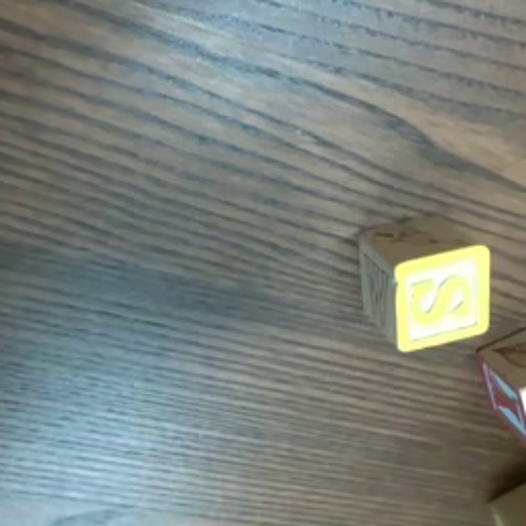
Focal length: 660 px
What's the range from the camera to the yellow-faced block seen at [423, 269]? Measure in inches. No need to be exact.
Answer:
7 inches
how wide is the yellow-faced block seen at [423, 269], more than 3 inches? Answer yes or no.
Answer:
no
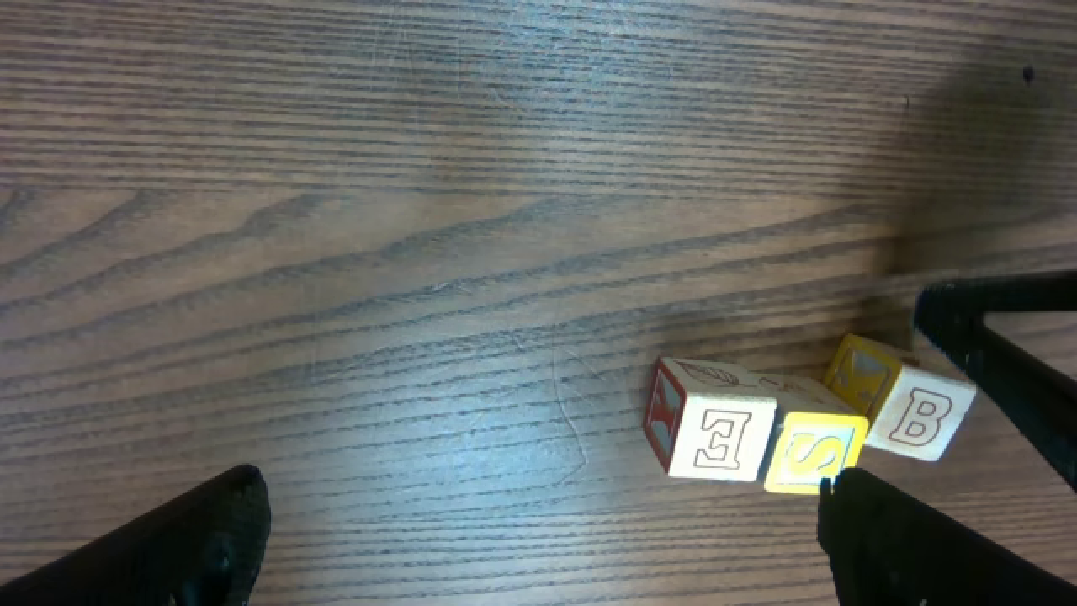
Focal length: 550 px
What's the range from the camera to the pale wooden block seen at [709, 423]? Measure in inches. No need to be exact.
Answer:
7 inches
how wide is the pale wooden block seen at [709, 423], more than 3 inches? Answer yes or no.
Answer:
no
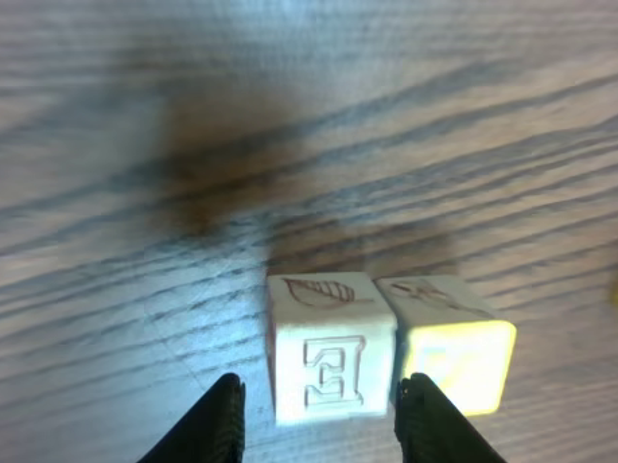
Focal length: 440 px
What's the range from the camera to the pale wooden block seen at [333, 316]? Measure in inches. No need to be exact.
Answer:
4 inches
